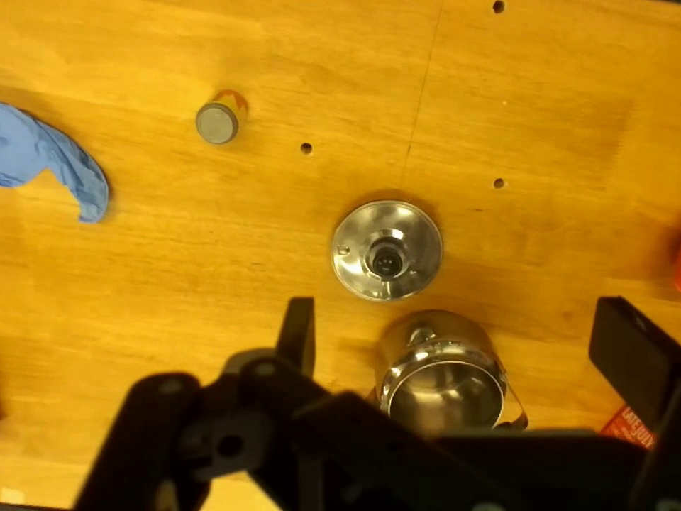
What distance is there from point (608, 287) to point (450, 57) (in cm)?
25.2

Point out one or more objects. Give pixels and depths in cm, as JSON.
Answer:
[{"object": "teapot", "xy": [440, 333], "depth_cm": 44.0}]

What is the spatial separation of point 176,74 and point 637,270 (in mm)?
420

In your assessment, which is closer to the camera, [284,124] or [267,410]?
[267,410]

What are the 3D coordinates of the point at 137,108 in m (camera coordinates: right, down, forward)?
(-0.156, -0.113, 0.410)

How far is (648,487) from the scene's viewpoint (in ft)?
0.23

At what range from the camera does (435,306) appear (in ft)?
1.57

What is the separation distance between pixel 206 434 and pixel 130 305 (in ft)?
1.35

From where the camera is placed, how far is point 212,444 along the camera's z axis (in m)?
0.11

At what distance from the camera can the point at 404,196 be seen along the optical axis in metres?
0.43

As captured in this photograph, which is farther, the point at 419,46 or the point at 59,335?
the point at 59,335

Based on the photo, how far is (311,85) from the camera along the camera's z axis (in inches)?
15.65

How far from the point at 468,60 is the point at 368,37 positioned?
0.251ft

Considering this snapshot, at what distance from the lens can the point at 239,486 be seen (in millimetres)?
588

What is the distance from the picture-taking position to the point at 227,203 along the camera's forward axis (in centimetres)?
44.0

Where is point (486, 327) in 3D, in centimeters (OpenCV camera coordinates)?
(13.9, 6.8, 48.6)

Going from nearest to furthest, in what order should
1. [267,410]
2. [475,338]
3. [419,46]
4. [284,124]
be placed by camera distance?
1. [267,410]
2. [419,46]
3. [284,124]
4. [475,338]

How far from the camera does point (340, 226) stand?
1.433ft
